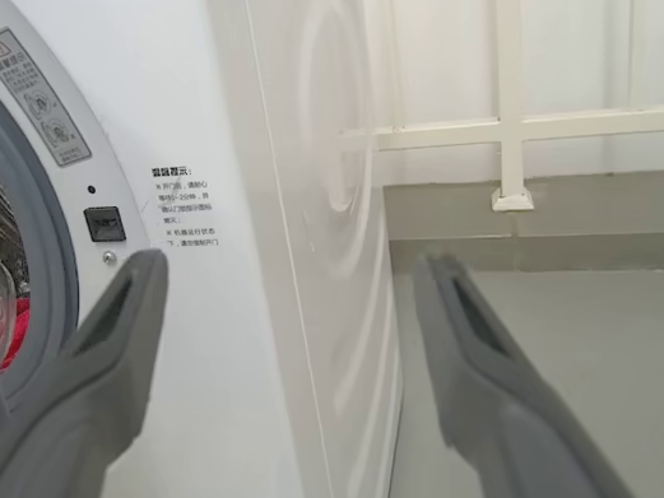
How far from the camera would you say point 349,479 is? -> From the lens, point 349,479 is about 49.9 cm away.
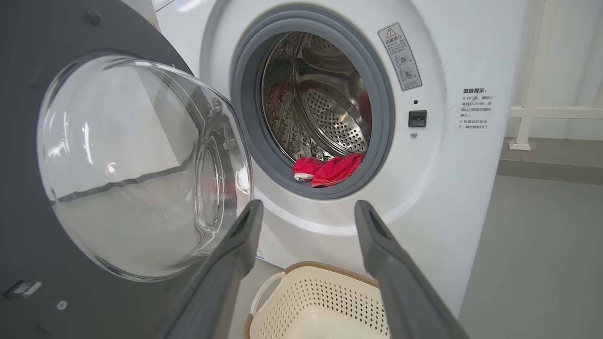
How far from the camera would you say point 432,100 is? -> From the lens, point 432,100 is about 27.7 cm away.
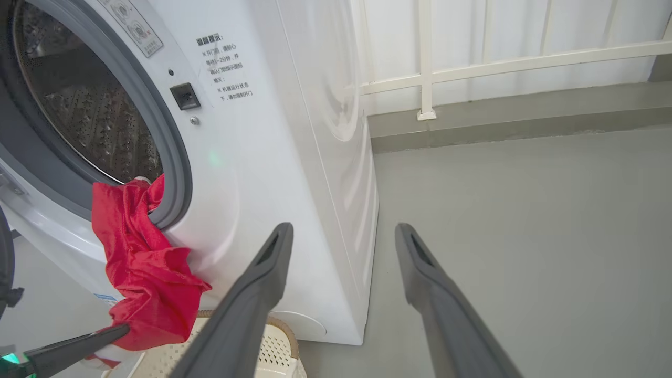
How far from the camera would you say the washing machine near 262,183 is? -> From the lens, the washing machine near 262,183 is about 23.9 cm away.
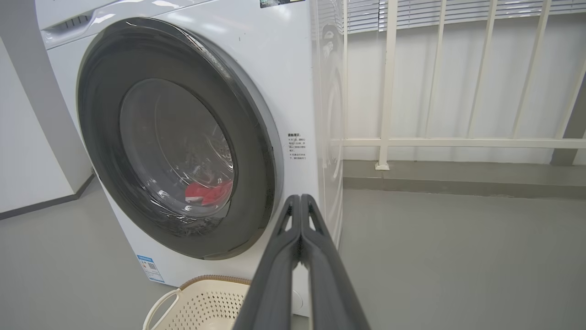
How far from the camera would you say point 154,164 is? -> From the lens, point 154,164 is about 54.1 cm away.
